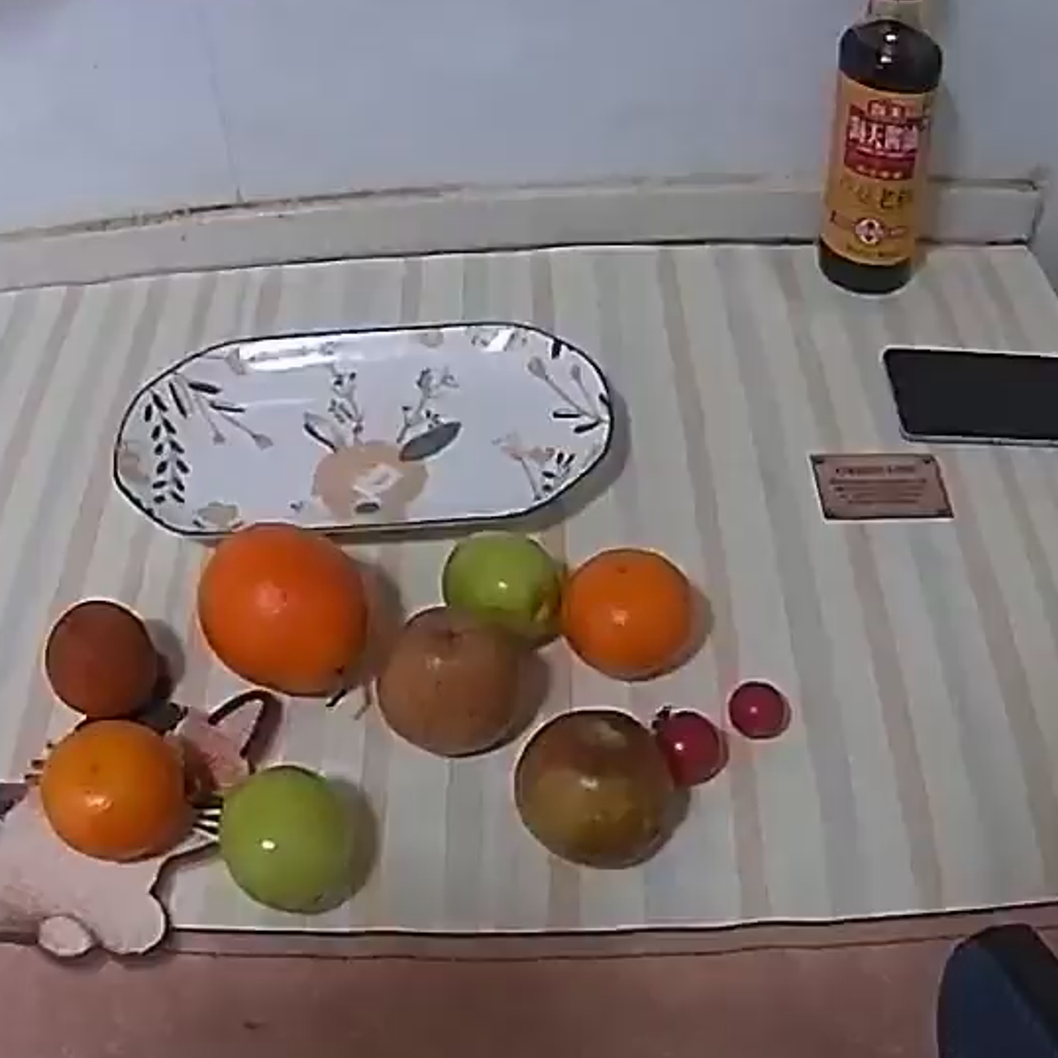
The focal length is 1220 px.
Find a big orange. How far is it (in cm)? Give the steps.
Location: (283, 605)
Edges: (195, 594), (372, 626)
Apparent span = √((372 - 195)² + (626 - 594)²) = 180 px
Real span ≈ 8.5 cm
Distance = focal length × real span / apparent span = 1220 × 8.5 / 180 = 57.6 cm
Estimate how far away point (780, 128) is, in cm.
72.2
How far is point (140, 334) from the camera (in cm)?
77.1
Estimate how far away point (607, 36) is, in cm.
67.6
